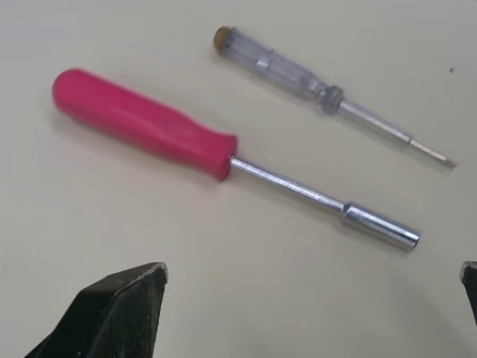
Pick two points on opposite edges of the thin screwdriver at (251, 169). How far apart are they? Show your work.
Real size ≈ 17.4 cm
Endpoints: (53, 84), (417, 240)
Apparent size = √((417 − 53)² + (240 − 84)²) = 396 px
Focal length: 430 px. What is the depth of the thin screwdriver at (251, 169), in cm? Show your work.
Depth = focal length × real size ÷ apparent size = 430 × 17.4 ÷ 396 = 18.9 cm
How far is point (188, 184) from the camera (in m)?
0.20
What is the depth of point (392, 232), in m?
0.18
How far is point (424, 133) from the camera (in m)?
0.21
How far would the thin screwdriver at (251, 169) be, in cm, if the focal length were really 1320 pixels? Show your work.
Depth = focal length × real size ÷ apparent size = 1320 × 17.4 ÷ 396 = 58.0 cm
